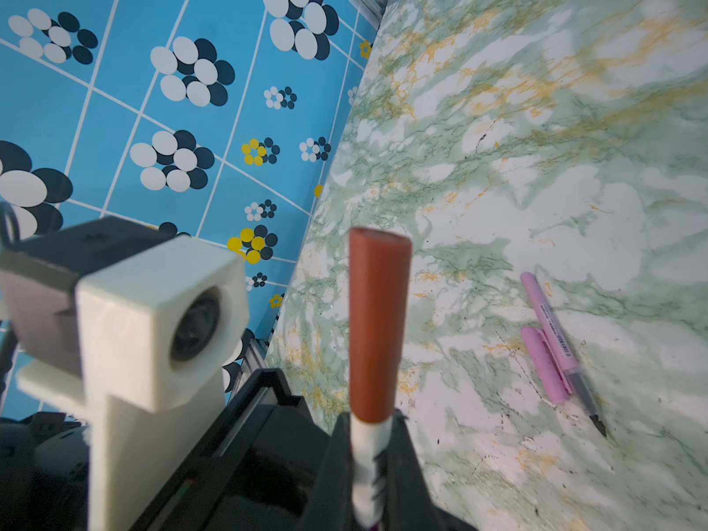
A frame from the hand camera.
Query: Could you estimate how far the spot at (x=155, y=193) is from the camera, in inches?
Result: About 20.2 inches
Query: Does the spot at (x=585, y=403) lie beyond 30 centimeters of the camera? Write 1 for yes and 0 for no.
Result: 0
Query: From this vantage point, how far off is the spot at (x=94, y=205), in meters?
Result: About 0.476 meters
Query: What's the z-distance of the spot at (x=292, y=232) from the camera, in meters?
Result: About 0.672 meters
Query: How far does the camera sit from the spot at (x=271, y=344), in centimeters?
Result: About 61.4 centimeters
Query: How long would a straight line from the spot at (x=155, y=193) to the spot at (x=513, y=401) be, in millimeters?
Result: About 588 millimeters
